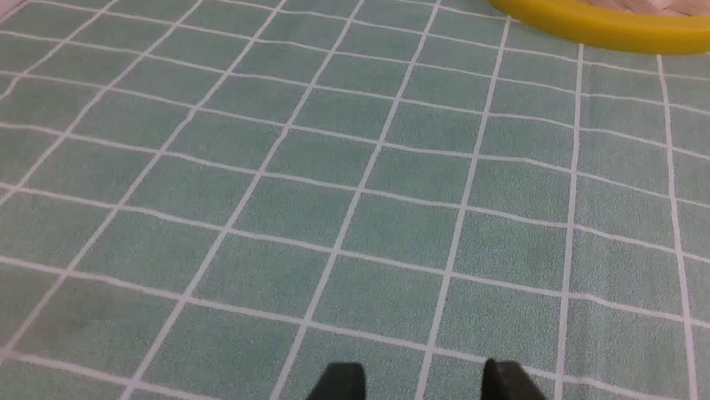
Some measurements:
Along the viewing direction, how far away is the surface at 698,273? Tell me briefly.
The surface at 698,273 sits 0.290 metres from the camera.
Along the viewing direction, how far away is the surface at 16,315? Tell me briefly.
The surface at 16,315 sits 0.262 metres from the camera.
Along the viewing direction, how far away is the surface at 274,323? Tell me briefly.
The surface at 274,323 sits 0.262 metres from the camera.
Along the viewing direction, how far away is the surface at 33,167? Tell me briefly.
The surface at 33,167 sits 0.326 metres from the camera.
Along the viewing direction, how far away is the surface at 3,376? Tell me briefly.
The surface at 3,376 sits 0.242 metres from the camera.
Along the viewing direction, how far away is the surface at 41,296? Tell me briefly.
The surface at 41,296 sits 0.269 metres from the camera.
